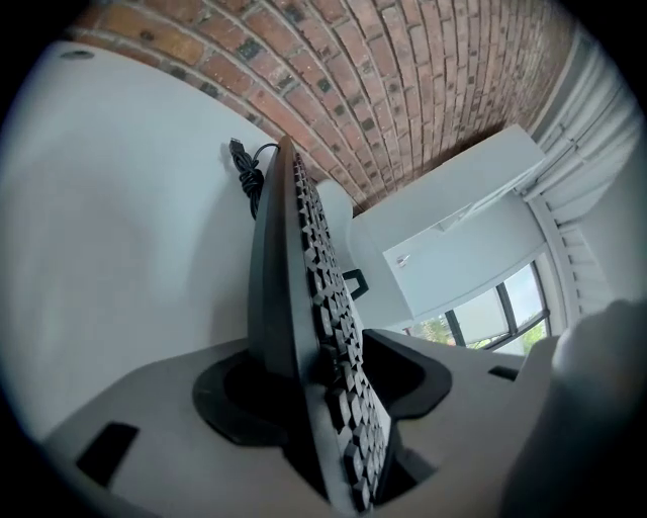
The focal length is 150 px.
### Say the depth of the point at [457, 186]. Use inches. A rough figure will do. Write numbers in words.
Twenty-two inches.

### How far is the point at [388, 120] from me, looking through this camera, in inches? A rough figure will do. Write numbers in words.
Fifteen inches.

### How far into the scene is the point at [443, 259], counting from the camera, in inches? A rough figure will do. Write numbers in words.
Sixty-one inches.

